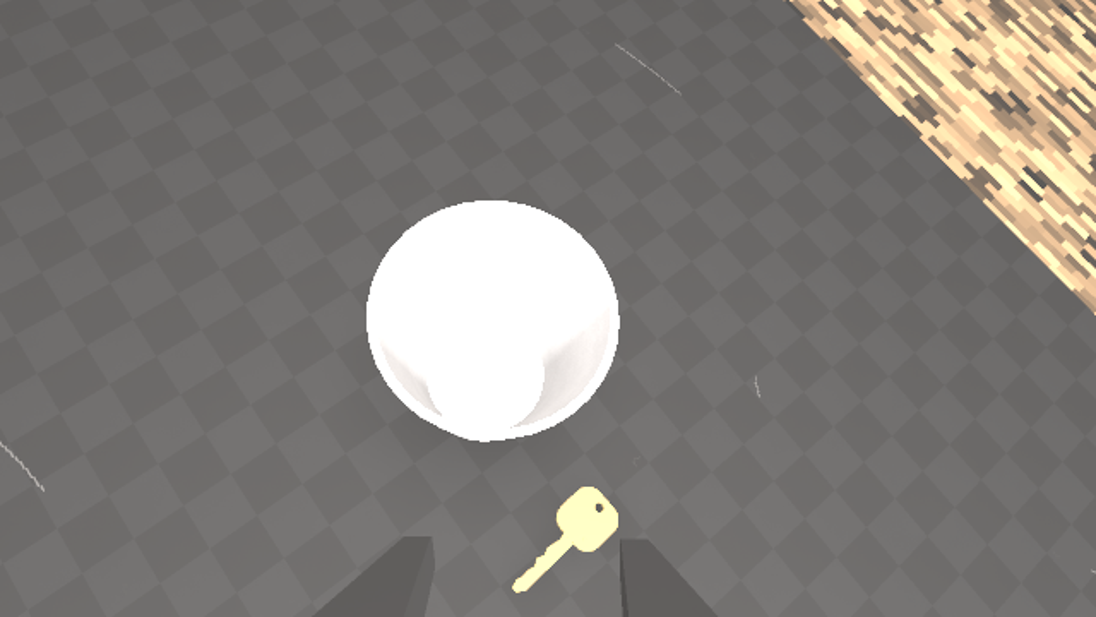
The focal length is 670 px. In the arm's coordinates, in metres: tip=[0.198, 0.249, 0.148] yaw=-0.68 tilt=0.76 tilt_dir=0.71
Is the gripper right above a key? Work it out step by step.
Key: at (576, 532)
Spot straight below the gripper: (489, 550)
Error right in the picture ≈ 0.036 m
Error up in the picture ≈ 0.008 m
Picture right, in the arm's axes = (cos(yaw), sin(yaw)) = (cos(-0.68), sin(-0.68)) = (0.778, -0.629)
Picture up, in the arm's axes = (-sin(yaw), cos(yaw)) = (0.629, 0.778)
Move = error right × picture right + error up × picture up = 0.036 × (0.778, -0.629) + 0.008 × (0.629, 0.778) = (0.033, -0.016) m
Goal = tip + move = (0.198, 0.249) + (0.033, -0.016) = (0.231, 0.233) m
Distance to move = √(0.033² + (-0.016)²) = 0.037 m
Lined up (within 0.02 m)? 0.037 ≥ 0.02, so no
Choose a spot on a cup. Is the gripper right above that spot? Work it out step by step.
Cup: at (492, 319)
Spot straight below the gripper: (489, 550)
Error right in the picture ≈ -0.003 m
Error up in the picture ≈ 0.099 m
Picture right, in the arm's axes = (cos(yaw), sin(yaw)) = (cos(-0.68), sin(-0.68)) = (0.778, -0.629)
Picture up, in the arm's axes = (-sin(yaw), cos(yaw)) = (0.629, 0.778)
Move = error right × picture right + error up × picture up = -0.003 × (0.778, -0.629) + 0.099 × (0.629, 0.778) = (0.060, 0.079) m
Goal = tip + move = (0.198, 0.249) + (0.060, 0.079) = (0.258, 0.328) m
Distance to move = √(0.060² + 0.079²) = 0.099 m
Lined up (within 0.02 m)? 0.099 ≥ 0.02, so no
